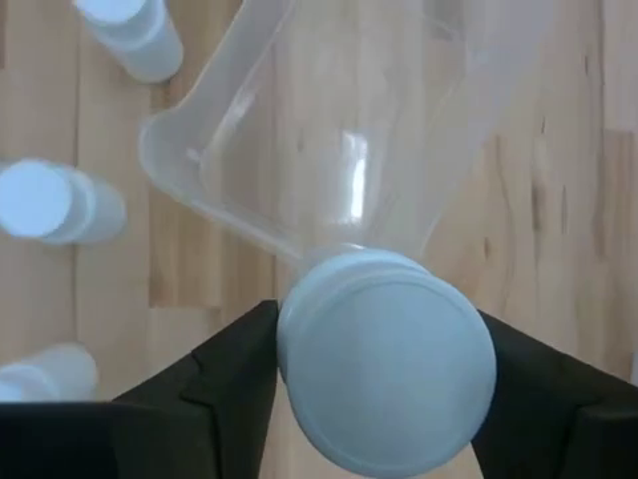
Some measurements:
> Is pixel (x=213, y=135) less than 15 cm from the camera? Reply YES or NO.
NO
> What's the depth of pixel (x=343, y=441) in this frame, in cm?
~7.2 cm
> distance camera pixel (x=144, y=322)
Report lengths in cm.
~26.8 cm
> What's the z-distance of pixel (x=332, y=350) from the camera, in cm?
~7.2 cm
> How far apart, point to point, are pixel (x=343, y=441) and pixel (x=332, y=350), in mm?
~15 mm
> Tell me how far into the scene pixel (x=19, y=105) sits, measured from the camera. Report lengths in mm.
~263 mm
